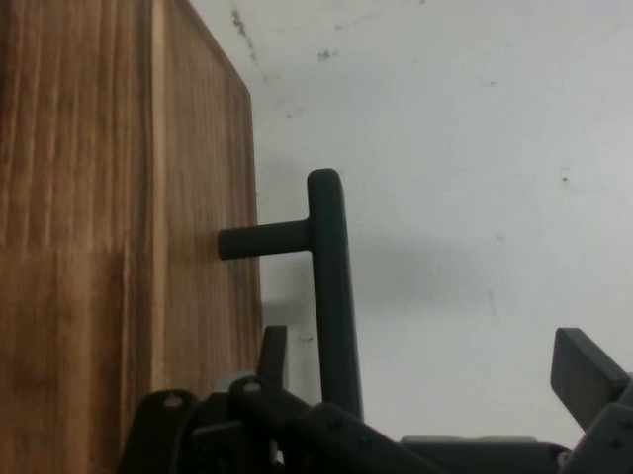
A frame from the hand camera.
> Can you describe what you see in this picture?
A brown wooden object with a dark bar handle on its side is at the left, against a scuffed white surface, with black gripper fingers at the bottom of the view.
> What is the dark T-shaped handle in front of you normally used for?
It is used for gripping and pulling something open.
> Relative to the camera, is the handle at (x=331, y=286) nearer than the spot at pixel (x=263, y=91)? Write 1 for yes and 0 for no.
1
> If I'm looking through this camera, how far away is the spot at pixel (x=471, y=285)? [millimetres]
296 mm.
> camera to the spot at pixel (x=306, y=288) distance pls
[millimetres]
315 mm.
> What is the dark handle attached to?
The brown wooden object
